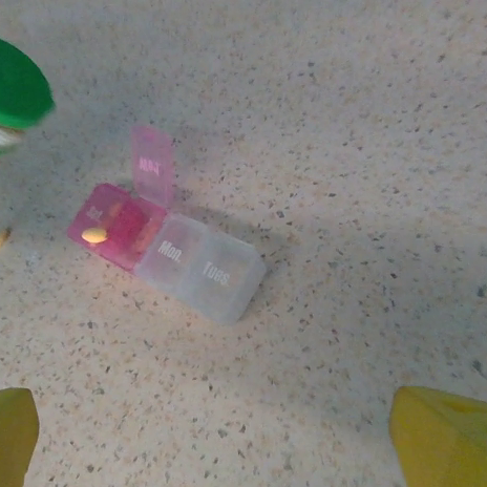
**Suppose the picture is rotated 270 degrees clockwise. Is the pink lid then in the bottom or top half?**
Bottom

**Which way should I slide the picture under the crop box to centre the pink lid, right or left?**
Right

